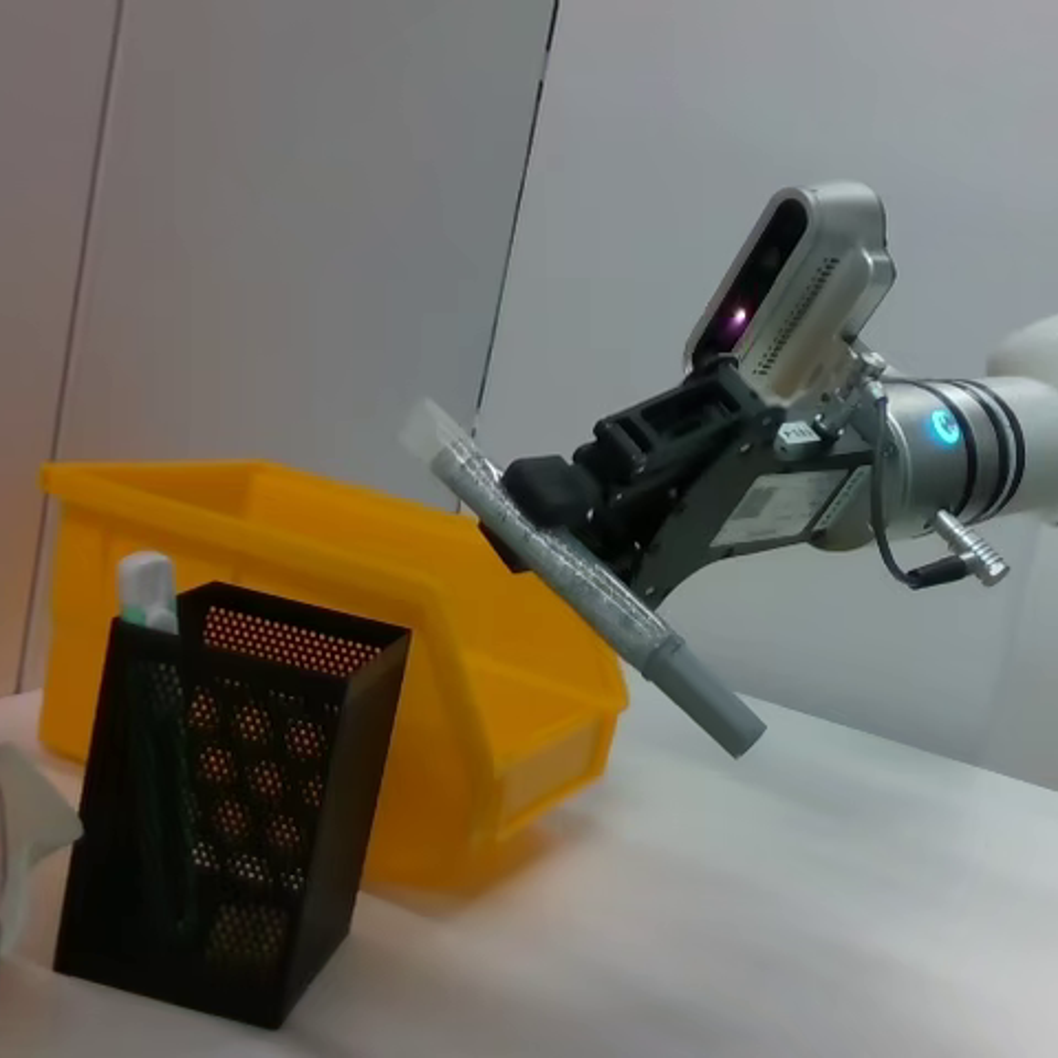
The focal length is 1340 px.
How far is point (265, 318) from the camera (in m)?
0.74
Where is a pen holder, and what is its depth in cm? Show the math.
Position in the image: (239, 814)
Edge pixels: (183, 1007), (269, 597)
Size in pixels = sqrt((269 - 183)^2 + (1007 - 597)^2) = 419 px
Real size: about 13.2 cm
Depth = focal length * real size / size in pixels = 1340 * 13.2 / 419 = 42.2 cm
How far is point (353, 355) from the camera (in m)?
0.83
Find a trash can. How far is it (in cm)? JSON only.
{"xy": [459, 664], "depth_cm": 48.5}
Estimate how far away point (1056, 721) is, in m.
3.07
